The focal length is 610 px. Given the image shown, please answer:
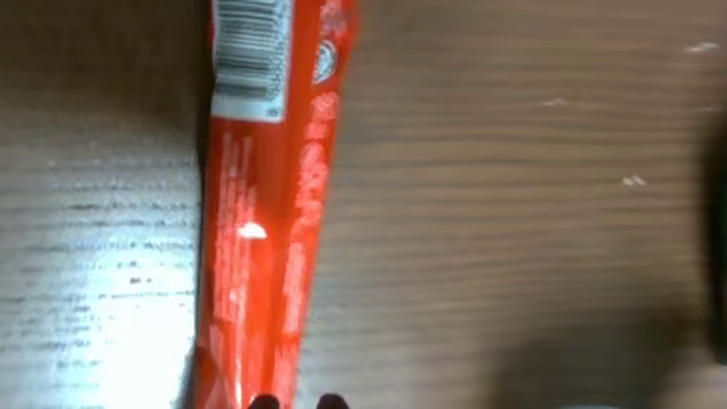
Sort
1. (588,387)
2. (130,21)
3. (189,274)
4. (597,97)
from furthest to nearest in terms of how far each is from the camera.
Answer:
(588,387) → (597,97) → (189,274) → (130,21)

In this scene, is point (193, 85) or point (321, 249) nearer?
point (193, 85)

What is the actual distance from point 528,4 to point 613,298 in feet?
0.303

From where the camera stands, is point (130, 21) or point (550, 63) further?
point (550, 63)

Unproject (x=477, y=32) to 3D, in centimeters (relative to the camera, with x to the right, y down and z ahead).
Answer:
(2.5, -3.9, 14.1)

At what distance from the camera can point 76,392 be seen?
0.442 ft

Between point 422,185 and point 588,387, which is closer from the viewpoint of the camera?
point 422,185

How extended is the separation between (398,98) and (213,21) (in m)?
0.046

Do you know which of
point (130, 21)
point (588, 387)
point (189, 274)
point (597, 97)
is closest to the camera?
point (130, 21)

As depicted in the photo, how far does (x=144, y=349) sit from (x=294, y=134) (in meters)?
0.062

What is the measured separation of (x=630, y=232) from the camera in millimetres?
181

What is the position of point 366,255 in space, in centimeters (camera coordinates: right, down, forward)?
(0.0, 1.2, 15.1)

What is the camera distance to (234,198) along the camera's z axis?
4.89 inches

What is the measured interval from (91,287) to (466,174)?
0.092 m

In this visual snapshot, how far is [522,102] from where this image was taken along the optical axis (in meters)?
0.152

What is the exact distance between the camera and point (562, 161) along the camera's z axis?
0.535 feet

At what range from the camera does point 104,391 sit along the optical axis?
13.7 centimetres

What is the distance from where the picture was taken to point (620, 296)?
7.44 inches

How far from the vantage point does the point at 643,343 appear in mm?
200

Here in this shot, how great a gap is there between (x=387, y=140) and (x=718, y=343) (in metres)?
0.145

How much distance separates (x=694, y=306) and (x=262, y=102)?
0.515ft

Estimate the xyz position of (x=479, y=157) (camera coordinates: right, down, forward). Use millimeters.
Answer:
(28, -11, 153)

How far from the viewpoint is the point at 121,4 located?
0.366 feet
